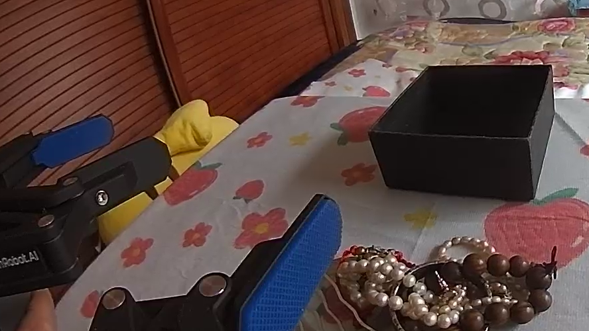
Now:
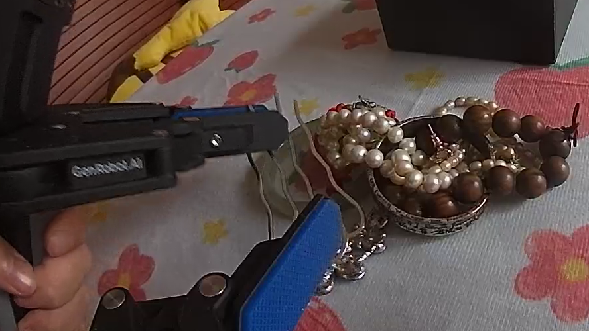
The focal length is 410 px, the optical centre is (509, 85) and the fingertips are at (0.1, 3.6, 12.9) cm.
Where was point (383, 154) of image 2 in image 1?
[402, 299]
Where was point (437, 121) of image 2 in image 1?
[442, 266]
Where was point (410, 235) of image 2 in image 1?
out of view
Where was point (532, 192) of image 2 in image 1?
[523, 320]
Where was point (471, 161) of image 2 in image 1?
[472, 298]
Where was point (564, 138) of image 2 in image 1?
[546, 273]
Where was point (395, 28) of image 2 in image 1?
[392, 172]
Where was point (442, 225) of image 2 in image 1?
out of view
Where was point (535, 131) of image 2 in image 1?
[522, 269]
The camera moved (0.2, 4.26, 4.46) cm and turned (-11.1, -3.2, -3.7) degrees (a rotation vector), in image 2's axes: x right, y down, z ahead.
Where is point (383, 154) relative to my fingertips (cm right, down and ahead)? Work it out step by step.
Same point in image 1: (402, 299)
Lens distortion: too large to triangulate
Depth ≈ 18.2 cm
Right of the camera ≈ -5.8 cm
Down from the camera ≈ 3.2 cm
From the fingertips = (right, down, depth) - fingertips = (-5.8, 3.2, 18.2) - (0.1, 3.6, 12.9) = (-5.9, -0.4, 5.3) cm
Would the fingertips close on that exact spot? no
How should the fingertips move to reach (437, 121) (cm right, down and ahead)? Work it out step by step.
Same point in image 1: (442, 266)
Lens distortion: too large to triangulate
Depth ≈ 19.3 cm
Right of the camera = (x - centre x) · depth / focal length = (437 - 509) · 19.3 / 410 = -3.4 cm
Down from the camera = (y - centre y) · depth / focal length = (121 - 85) · 19.3 / 410 = 1.7 cm
From the fingertips = (right, down, depth) - fingertips = (-3.4, 1.7, 19.3) - (0.1, 3.6, 12.9) = (-3.5, -1.9, 6.4) cm
Would the fingertips close on that exact spot? no
